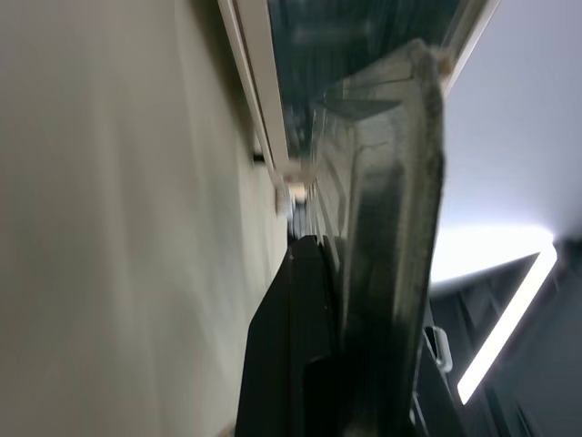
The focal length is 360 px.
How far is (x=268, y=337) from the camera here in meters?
0.064
